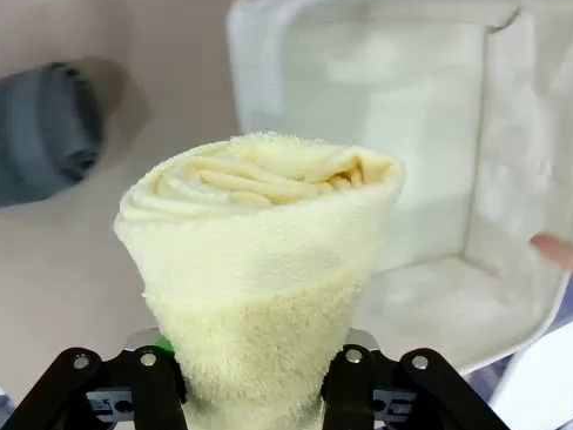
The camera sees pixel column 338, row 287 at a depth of 10.1 cm.
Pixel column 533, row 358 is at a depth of 60.3 cm.
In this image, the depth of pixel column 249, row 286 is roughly 9.3 cm.
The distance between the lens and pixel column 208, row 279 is 9.3 cm.
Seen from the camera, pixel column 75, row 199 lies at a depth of 29.2 cm.
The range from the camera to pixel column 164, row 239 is 9.1 cm.
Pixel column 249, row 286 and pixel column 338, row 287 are 2.2 cm apart.
